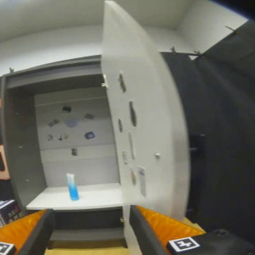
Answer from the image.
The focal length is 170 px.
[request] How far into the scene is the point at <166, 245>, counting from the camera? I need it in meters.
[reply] 0.078
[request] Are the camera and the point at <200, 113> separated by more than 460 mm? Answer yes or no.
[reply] Yes
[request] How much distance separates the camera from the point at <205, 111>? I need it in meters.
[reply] 1.061
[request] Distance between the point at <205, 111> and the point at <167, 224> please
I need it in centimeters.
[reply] 109.4
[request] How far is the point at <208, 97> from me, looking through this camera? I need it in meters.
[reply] 1.079
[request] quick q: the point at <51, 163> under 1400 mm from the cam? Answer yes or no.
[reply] Yes
